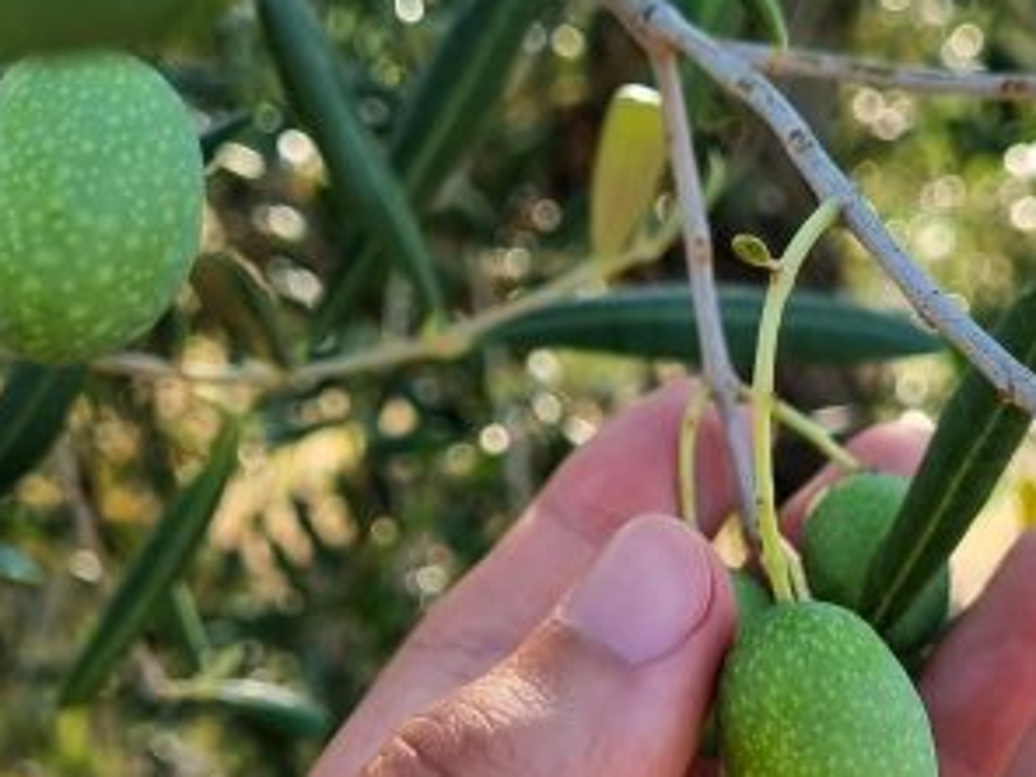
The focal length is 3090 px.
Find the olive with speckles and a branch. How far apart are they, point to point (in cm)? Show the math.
Olive with speckles: pixel (75, 208), depth ~ 26.7 cm
Branch: pixel (782, 127), depth ~ 28.0 cm
Difference across the image ~ 6.2 cm
Depth difference = 28.0 - 26.7 = 1.3 cm
Distance = sqrt(difference across the image**2 + depth difference**2) = sqrt(6.2**2 + 1.3**2) = 6.3 cm
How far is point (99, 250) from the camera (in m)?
0.269
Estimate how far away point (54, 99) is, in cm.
26.8
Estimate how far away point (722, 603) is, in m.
0.315
